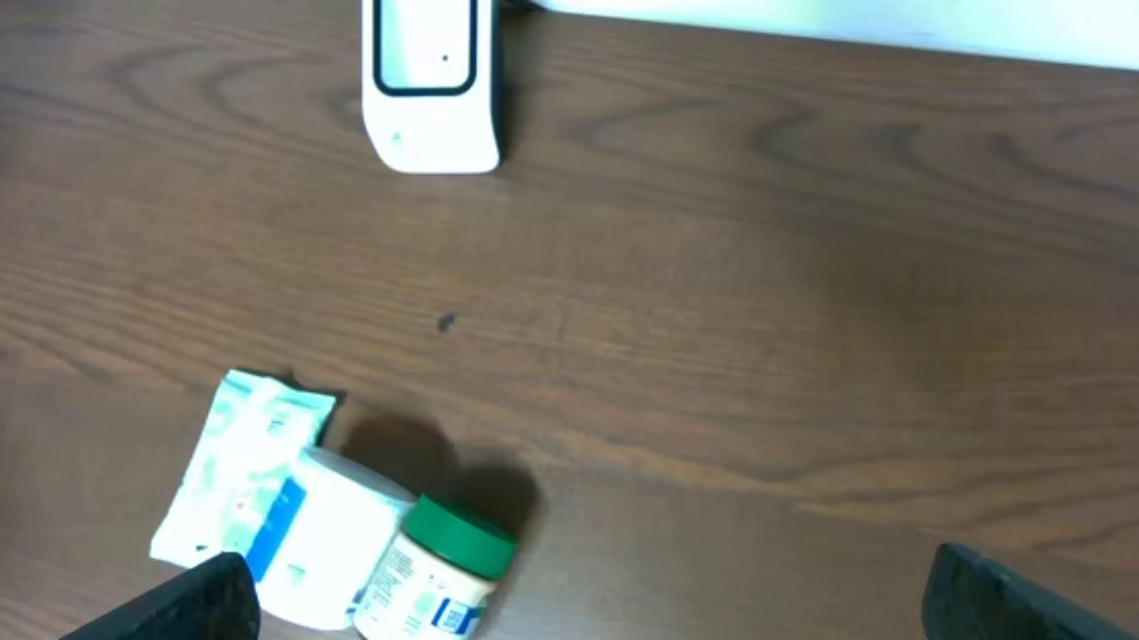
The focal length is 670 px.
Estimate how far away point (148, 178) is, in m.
0.523
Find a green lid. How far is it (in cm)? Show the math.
Pixel: (459, 538)
Endpoints: (409, 513), (509, 563)
Size in pixels = sqrt((509 - 409)^2 + (563 - 513)^2) = 112 px
Physical size ≈ 6.5 cm
Depth = focal length * physical size / size in pixels = 670 * 6.5 / 112 = 38.9 cm
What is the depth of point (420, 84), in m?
0.442
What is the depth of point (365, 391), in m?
0.464
